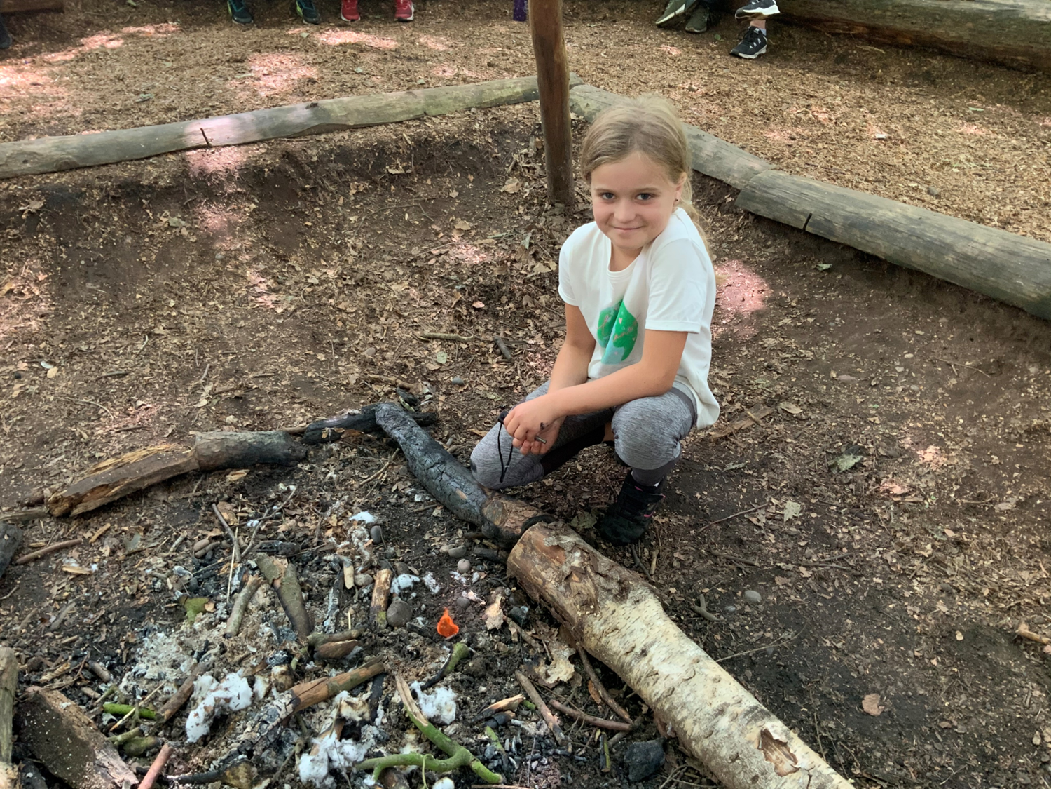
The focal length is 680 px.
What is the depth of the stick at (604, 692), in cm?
195.1
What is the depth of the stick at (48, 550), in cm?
227.5
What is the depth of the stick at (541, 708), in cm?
189.8
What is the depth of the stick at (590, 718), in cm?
188.7
